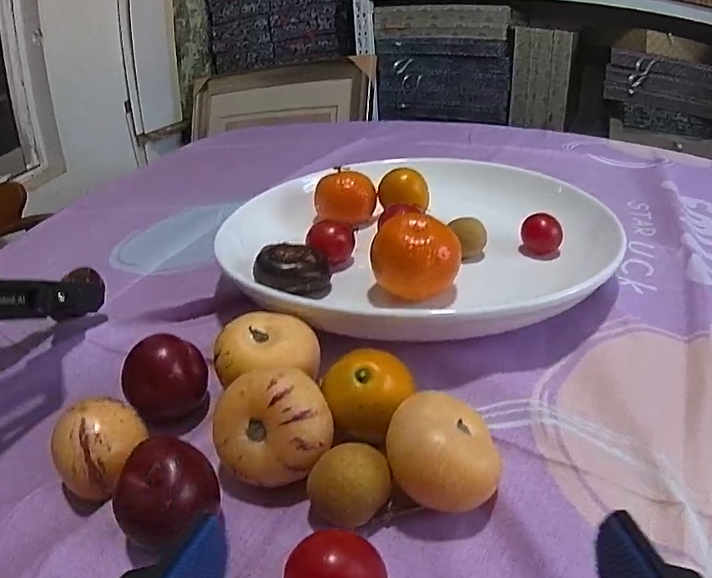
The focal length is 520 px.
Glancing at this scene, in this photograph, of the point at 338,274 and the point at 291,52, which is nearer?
the point at 338,274

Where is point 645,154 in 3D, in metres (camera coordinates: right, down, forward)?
(0.382, -0.199, 0.602)

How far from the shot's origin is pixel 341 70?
1.433 meters

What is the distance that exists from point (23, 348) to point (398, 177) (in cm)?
29.3

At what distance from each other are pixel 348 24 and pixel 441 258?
1.463 m

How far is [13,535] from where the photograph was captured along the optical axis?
16.5cm

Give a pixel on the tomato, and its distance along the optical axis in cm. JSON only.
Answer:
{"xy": [335, 577], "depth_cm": 12.1}

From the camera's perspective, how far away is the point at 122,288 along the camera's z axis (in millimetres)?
360

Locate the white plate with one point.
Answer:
(585, 267)

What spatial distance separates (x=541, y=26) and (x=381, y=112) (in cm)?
54.9

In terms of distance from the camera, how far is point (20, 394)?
25.5 cm

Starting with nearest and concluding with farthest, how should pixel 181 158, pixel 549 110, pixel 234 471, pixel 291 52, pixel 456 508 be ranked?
pixel 456 508
pixel 234 471
pixel 181 158
pixel 549 110
pixel 291 52

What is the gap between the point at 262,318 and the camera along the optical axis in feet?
0.733

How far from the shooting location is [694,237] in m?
0.336

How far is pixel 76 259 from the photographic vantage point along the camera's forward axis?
437 millimetres

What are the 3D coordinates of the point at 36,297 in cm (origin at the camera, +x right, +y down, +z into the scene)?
(-15.5, -0.3, 21.4)

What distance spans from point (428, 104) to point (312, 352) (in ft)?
4.541

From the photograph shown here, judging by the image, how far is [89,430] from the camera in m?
0.175

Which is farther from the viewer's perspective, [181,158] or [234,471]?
[181,158]
